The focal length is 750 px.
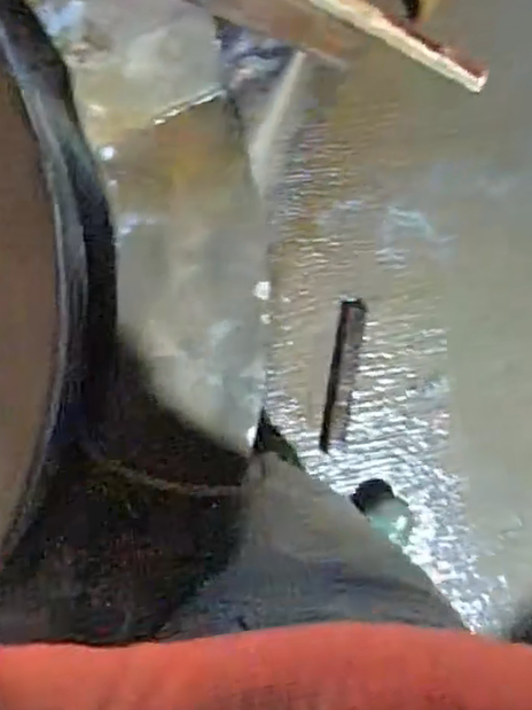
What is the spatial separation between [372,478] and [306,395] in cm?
20.4

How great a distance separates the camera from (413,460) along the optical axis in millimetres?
1411

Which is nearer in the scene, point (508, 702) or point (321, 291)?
point (508, 702)

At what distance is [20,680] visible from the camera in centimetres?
25.7

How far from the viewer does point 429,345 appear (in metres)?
1.399

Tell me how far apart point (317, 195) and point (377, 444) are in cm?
47.0

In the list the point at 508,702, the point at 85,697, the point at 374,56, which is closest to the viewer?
the point at 85,697

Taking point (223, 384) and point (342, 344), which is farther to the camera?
point (342, 344)

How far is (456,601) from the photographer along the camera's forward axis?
142.4 cm

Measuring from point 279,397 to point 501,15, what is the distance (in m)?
0.925

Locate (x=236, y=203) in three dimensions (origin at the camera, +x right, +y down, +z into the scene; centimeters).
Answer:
(-3.0, -15.5, 76.2)

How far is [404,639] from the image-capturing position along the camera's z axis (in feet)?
0.989

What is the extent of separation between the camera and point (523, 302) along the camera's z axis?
1751 millimetres

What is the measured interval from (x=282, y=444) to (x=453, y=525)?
34.6 centimetres

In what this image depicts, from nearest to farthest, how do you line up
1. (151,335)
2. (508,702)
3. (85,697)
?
1. (85,697)
2. (508,702)
3. (151,335)

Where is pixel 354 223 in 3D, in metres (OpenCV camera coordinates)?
(0.164, -0.245, 1.391)

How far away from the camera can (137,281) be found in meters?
0.753

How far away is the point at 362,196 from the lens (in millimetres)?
1451

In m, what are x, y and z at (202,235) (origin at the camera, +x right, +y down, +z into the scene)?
(-0.065, -0.123, 0.763)

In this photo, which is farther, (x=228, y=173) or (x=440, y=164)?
(x=440, y=164)

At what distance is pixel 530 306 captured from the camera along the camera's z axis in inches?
68.70

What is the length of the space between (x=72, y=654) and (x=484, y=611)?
1.288 meters

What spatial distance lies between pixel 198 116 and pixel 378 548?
1.913ft
